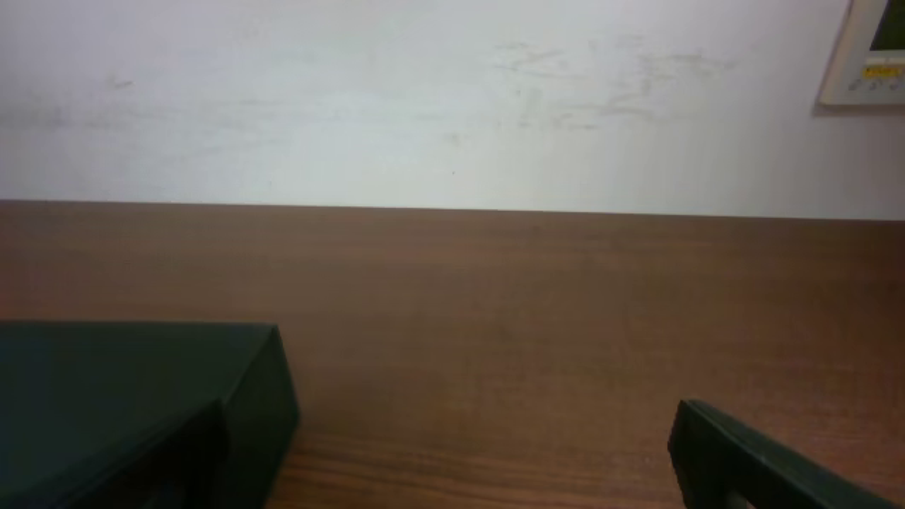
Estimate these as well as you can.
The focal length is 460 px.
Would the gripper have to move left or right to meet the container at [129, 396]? left
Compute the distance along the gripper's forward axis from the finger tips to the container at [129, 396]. 4.1 in
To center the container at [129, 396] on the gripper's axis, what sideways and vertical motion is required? left by 6.3 in; down by 3.5 in
